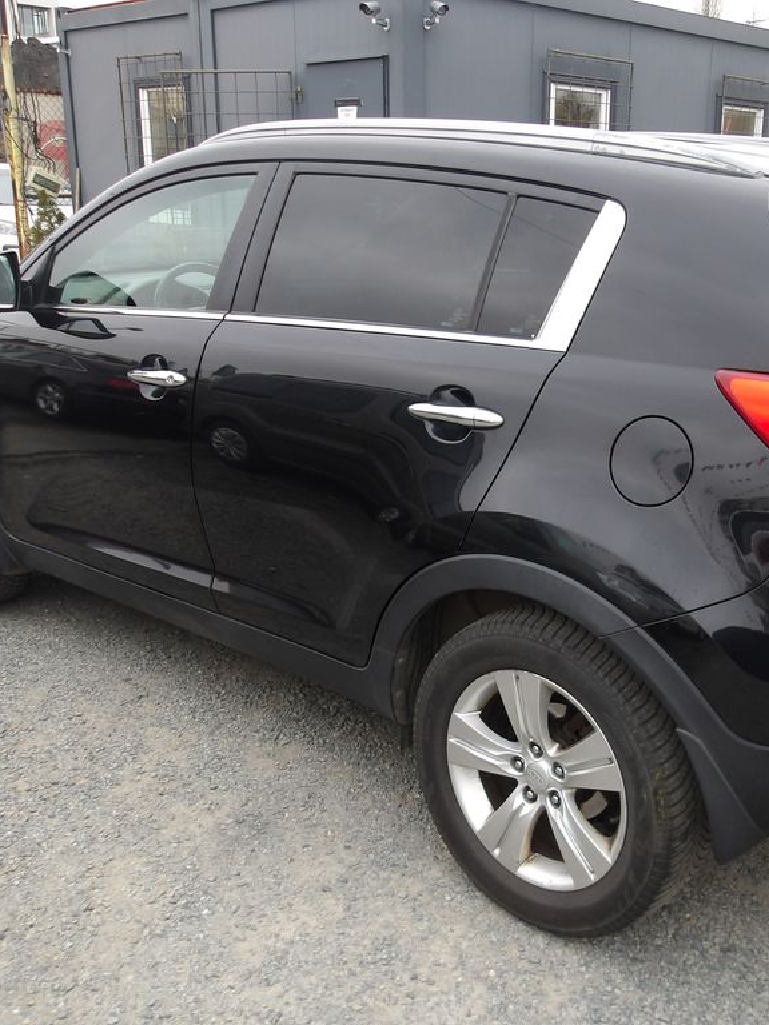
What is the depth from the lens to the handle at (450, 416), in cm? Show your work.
Edge pixels: (408, 412), (503, 421)
Actual size across the line of sight ≈ 18.7 cm
Size in the image = √((503 - 408)² + (421 - 412)²) = 95 px
Focal length ≈ 1070 px
Distance from the camera = focal length × actual size / size in the image = 1070 × 18.7 / 95 = 210.6 cm
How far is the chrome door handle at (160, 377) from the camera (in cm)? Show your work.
Edge pixels: (128, 377), (186, 379)
Actual size across the line of sight ≈ 14.7 cm
Size in the image = √((186 - 128)² + (379 - 377)²) = 58 px
Distance from the camera = focal length × actual size / size in the image = 1070 × 14.7 / 58 = 271.2 cm
